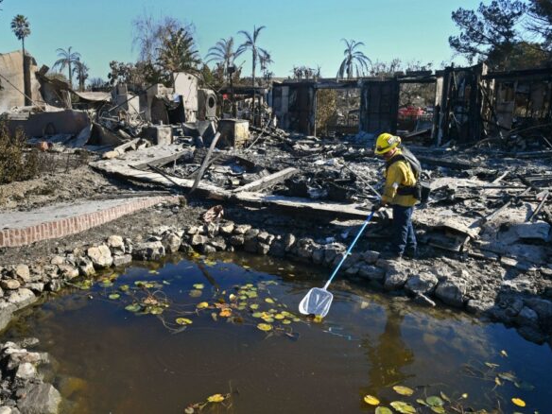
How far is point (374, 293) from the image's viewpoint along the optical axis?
18.8ft

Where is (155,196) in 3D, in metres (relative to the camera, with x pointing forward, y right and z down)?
(8.46, -2.24, -0.20)

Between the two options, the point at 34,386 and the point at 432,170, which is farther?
the point at 432,170

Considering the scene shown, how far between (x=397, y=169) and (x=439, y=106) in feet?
42.6

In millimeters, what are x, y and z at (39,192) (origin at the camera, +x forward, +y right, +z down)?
(8179, -4277, -265)

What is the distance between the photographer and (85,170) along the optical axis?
10.2m

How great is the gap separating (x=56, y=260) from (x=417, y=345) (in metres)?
4.33

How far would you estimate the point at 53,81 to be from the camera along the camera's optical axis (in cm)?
2105

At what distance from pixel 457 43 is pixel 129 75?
69.2ft

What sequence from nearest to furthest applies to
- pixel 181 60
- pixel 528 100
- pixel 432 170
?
pixel 432 170
pixel 528 100
pixel 181 60

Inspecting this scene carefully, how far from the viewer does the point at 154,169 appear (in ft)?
33.6

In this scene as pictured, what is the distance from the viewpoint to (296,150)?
15318 millimetres

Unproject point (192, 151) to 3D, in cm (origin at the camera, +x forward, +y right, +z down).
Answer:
(1285, -236, -156)

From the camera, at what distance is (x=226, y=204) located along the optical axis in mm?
8267

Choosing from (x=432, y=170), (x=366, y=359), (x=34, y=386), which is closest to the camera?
(x=34, y=386)

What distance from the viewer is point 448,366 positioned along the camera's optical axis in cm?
419

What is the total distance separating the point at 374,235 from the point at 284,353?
2910mm

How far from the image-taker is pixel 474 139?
55.2ft

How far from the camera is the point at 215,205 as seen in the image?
832cm

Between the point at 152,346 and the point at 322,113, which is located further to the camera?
the point at 322,113

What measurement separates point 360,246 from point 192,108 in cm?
1434

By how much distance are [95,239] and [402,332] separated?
4.29 meters

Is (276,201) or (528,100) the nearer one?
(276,201)
